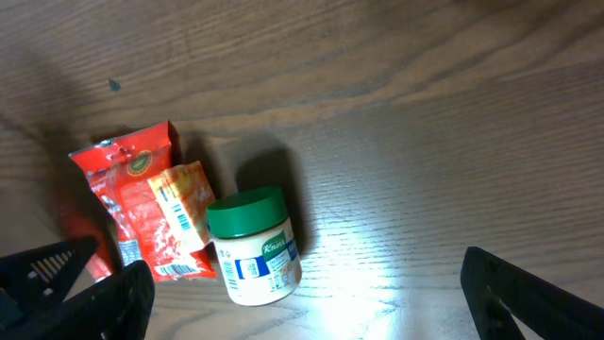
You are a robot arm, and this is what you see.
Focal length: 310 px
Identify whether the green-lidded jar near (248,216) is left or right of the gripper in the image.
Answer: Pretty sure it's left.
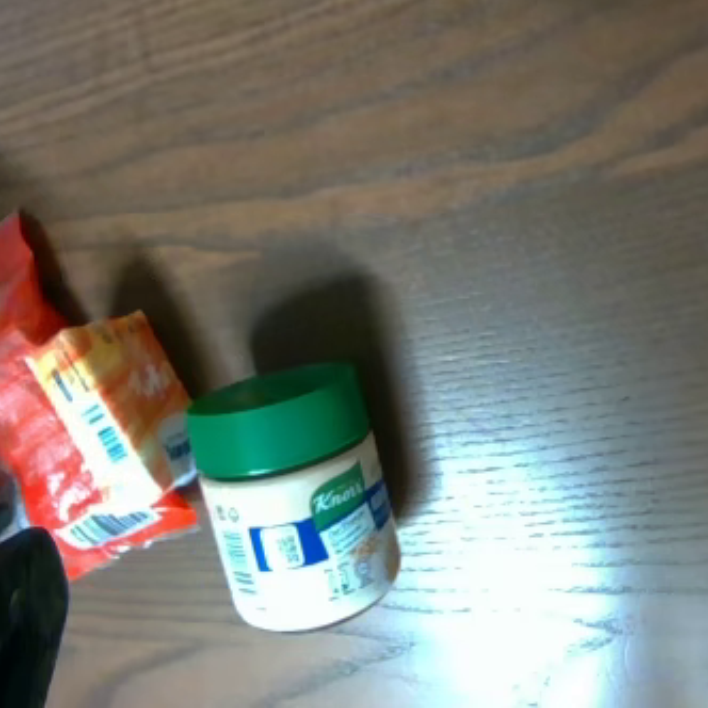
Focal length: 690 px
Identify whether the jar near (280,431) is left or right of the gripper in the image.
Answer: Pretty sure it's left.
